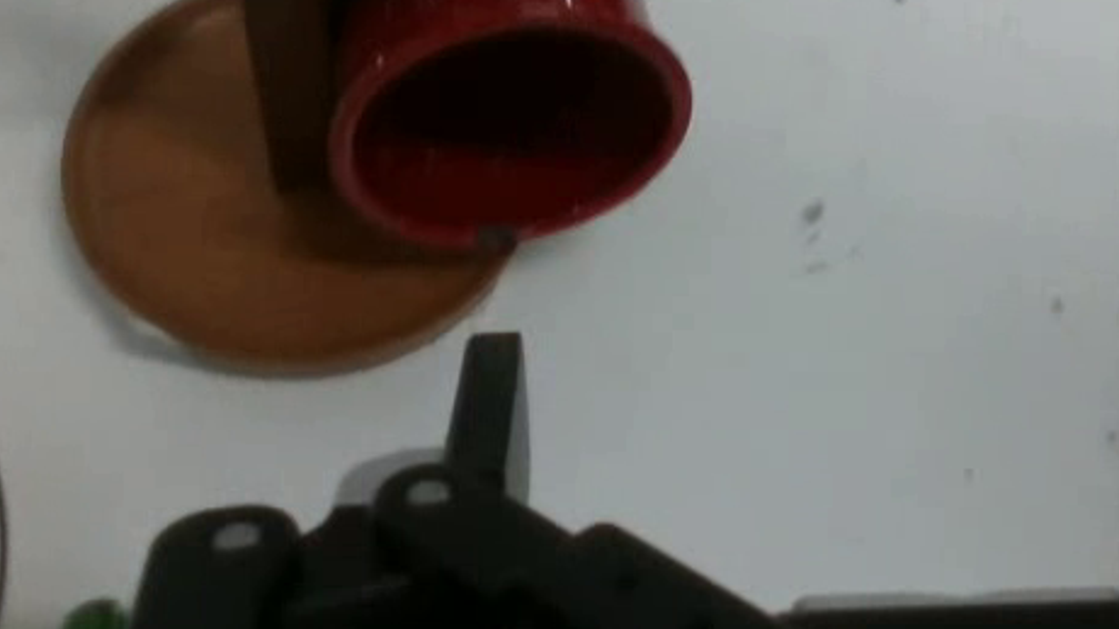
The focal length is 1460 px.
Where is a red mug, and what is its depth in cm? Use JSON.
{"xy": [510, 98], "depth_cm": 45.2}
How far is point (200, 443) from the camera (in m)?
0.426
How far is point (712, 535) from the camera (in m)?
0.429
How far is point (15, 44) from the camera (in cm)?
48.7
